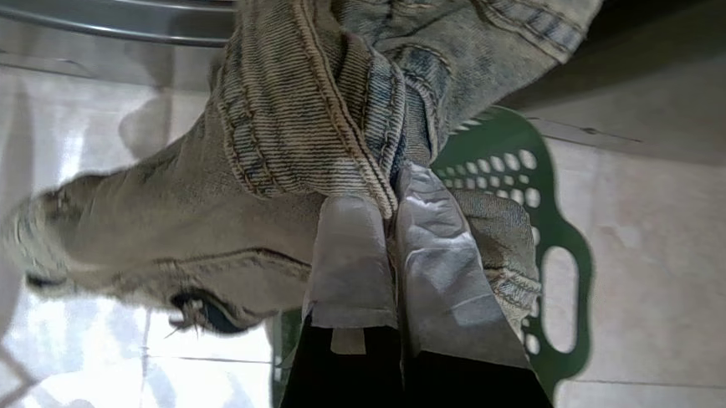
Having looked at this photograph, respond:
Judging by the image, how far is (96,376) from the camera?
2.436 feet

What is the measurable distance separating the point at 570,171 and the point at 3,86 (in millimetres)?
838

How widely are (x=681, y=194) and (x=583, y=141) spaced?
0.23m

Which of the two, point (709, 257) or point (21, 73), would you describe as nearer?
point (21, 73)

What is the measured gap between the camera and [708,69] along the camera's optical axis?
431 mm

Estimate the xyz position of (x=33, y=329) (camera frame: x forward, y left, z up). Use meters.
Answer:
(0.723, 0.457, -0.174)

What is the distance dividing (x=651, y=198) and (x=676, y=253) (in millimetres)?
106

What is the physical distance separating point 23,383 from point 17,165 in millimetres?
301

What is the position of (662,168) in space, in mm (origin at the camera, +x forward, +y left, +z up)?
(903, -491, 59)

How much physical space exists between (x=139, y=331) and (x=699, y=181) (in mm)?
922

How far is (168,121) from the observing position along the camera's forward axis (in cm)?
75.2

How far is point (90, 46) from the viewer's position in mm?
525

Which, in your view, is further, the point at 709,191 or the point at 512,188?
the point at 709,191

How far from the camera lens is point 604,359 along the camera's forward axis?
0.90 m

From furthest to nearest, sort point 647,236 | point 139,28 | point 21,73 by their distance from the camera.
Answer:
1. point 647,236
2. point 21,73
3. point 139,28

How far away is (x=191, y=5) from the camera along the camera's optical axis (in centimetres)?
45.3

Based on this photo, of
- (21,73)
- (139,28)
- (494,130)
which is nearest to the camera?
(139,28)

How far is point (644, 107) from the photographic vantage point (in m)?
0.57

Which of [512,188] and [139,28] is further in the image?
[512,188]

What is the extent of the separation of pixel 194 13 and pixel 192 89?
28.8 cm

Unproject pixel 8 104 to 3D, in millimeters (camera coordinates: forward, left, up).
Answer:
(707, 481, 135)

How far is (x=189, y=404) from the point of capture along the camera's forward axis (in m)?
0.77

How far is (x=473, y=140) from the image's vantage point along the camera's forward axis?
62.4 cm
